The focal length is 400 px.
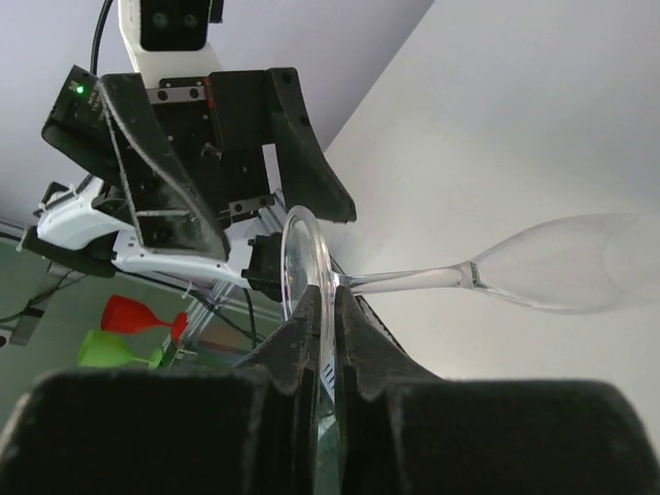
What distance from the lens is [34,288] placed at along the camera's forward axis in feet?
2.480

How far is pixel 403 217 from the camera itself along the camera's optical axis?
0.607 metres

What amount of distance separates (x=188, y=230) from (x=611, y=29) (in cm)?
55.3

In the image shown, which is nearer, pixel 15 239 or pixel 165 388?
pixel 165 388

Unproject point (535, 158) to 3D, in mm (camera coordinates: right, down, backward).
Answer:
(248, -109, -491)

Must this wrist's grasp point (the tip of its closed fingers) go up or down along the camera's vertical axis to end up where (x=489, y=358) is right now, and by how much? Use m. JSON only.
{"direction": "down", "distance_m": 0.106}

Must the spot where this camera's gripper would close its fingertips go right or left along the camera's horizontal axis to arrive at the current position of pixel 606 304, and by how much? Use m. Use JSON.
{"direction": "right", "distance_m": 0.258}

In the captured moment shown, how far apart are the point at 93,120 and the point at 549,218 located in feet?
1.481

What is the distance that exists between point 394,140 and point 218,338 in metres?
0.627

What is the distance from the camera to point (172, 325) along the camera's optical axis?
0.973 meters

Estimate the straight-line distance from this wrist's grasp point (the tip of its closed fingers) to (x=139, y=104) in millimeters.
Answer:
154

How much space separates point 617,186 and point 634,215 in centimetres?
3.8

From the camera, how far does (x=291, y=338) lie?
9.4 cm

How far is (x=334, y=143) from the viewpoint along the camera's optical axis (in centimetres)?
80.2

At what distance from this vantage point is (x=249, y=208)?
28.6 cm

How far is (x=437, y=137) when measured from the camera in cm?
61.5

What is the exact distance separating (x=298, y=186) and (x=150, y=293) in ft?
2.549

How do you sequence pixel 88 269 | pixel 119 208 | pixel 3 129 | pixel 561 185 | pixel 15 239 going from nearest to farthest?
1. pixel 119 208
2. pixel 561 185
3. pixel 88 269
4. pixel 3 129
5. pixel 15 239

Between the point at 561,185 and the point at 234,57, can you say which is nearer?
the point at 561,185

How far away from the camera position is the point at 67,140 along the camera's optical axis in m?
0.288

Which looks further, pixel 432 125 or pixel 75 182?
pixel 75 182

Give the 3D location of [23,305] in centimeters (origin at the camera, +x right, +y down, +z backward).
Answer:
(-59.4, 11.2, -76.3)

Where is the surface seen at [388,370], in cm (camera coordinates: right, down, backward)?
(1.0, 2.3, -7.7)

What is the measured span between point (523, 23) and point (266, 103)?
498 millimetres

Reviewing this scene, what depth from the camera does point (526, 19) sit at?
22.78 inches

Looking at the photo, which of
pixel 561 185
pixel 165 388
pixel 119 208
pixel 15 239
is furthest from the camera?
pixel 15 239

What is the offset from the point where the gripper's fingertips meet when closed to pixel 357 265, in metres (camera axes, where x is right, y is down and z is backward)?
(0.040, 0.012, -0.488)
